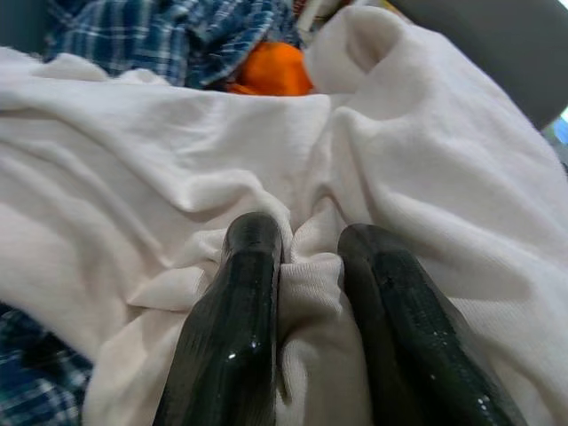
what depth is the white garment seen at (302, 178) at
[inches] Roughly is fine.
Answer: 5in
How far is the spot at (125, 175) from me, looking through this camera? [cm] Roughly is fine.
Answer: 11cm
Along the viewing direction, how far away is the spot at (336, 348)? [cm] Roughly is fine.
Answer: 7cm
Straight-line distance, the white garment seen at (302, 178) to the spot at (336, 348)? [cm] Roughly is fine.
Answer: 6cm
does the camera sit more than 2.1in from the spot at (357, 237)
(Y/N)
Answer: Y
